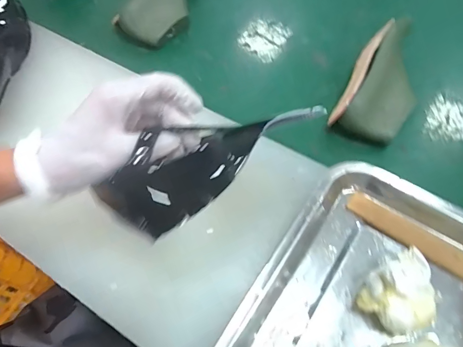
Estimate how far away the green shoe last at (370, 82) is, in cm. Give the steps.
Opposite edges: (408, 19), (351, 133)
True size ≈ 16.5 cm
Size in the image = √((408 − 351)² + (133 − 19)²) = 127 px
Focal length ≈ 350 px
Distance from the camera = focal length × true size ÷ size in the image = 350 × 16.5 ÷ 127 = 45.5 cm
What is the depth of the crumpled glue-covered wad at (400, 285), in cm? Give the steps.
Opposite edges: (404, 250), (403, 334)
True size ≈ 6.9 cm
Size in the image = √((404 − 403)² + (334 − 250)²) = 84 px
Distance from the camera = focal length × true size ÷ size in the image = 350 × 6.9 ÷ 84 = 28.8 cm
